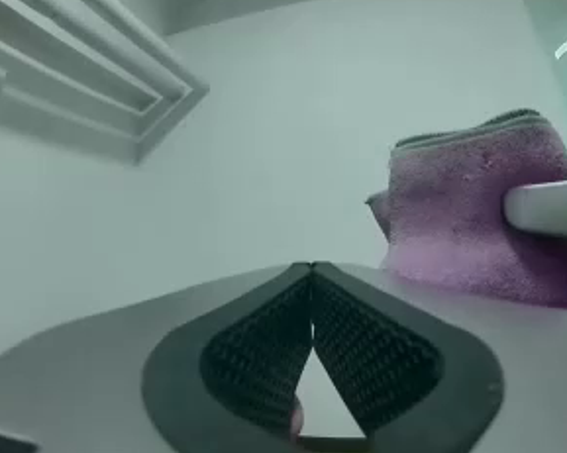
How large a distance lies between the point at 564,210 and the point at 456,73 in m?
1.351

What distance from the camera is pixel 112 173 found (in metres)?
1.556

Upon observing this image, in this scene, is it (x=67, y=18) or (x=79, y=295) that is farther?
(x=79, y=295)

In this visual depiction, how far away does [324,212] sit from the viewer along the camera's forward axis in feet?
4.537

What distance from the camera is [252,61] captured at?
1.452 m

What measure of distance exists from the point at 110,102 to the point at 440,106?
173.9 centimetres

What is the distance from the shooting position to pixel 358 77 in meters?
1.257

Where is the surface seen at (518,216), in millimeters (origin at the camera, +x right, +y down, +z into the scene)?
(128, 3, 138)

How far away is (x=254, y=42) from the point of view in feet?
4.738

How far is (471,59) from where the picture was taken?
1055mm

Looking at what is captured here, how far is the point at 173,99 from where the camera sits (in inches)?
64.45

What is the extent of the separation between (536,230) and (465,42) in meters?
1.455

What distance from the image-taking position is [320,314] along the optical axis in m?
0.111

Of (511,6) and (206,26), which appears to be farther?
(206,26)

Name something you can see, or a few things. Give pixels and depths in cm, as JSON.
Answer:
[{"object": "cloth", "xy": [481, 204], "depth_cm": 15.8}]

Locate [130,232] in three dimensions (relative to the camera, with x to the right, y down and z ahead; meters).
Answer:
(-0.895, 0.071, 1.714)

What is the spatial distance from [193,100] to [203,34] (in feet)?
1.501

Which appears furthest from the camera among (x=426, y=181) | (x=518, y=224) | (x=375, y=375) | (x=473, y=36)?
(x=473, y=36)
